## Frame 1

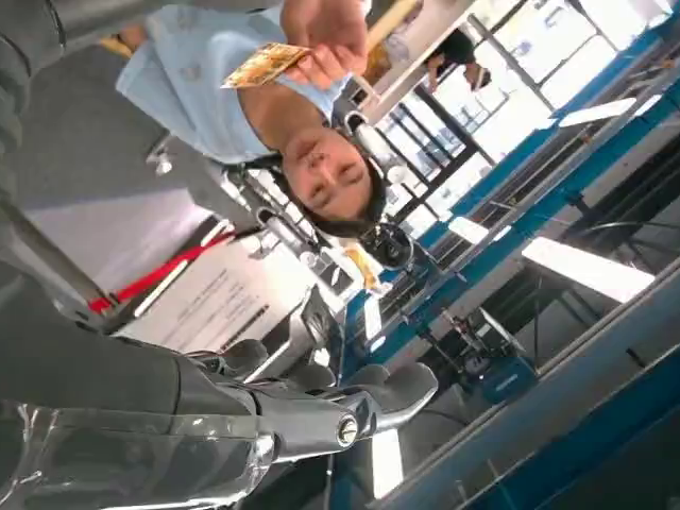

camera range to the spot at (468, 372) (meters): 2.2
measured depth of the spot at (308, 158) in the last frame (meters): 0.8
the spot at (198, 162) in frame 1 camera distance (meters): 3.6
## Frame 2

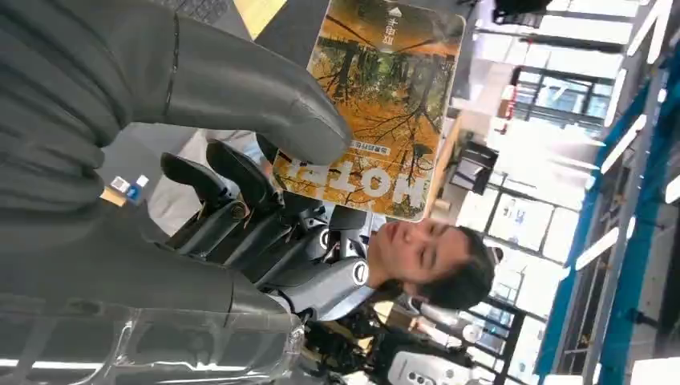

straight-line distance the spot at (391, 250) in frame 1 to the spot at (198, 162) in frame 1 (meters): 2.1
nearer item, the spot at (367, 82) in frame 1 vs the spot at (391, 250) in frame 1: spot at (391, 250) in frame 1
